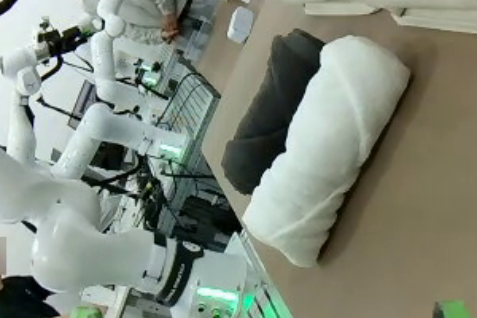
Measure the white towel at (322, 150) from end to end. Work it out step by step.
Real size ≈ 20.4 cm
Edges: (275, 246), (376, 45)
Size in pixels = √((376 − 275)² + (246 − 45)²) = 225 px
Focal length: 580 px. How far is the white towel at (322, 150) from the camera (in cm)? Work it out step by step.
Distance = focal length × real size ÷ size in pixels = 580 × 20.4 ÷ 225 = 52.6 cm
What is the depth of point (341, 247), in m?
0.534
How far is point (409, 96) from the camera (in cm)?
51.9
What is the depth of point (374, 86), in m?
0.492
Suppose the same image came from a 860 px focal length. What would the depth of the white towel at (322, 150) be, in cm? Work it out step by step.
Distance = focal length × real size ÷ size in pixels = 860 × 20.4 ÷ 225 = 78.0 cm
